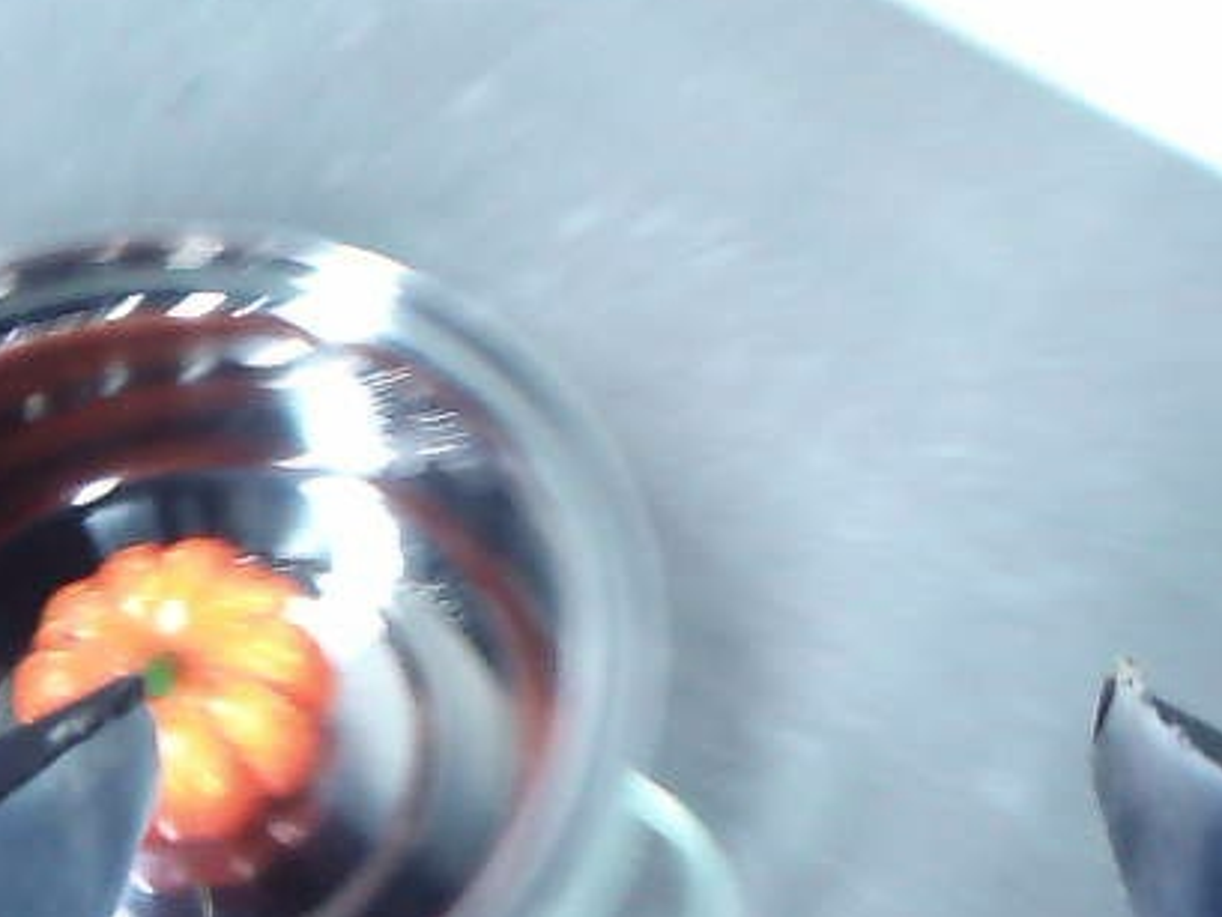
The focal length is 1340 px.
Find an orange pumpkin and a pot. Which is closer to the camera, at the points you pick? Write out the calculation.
Orange pumpkin: at (192, 619), depth: about 34.5 cm
Pot: at (297, 404), depth: about 39.8 cm
Compare the depths: 34.5 < 39.8
Answer: orange pumpkin
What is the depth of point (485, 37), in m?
0.615
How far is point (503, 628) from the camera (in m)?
0.416
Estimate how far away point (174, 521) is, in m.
0.418
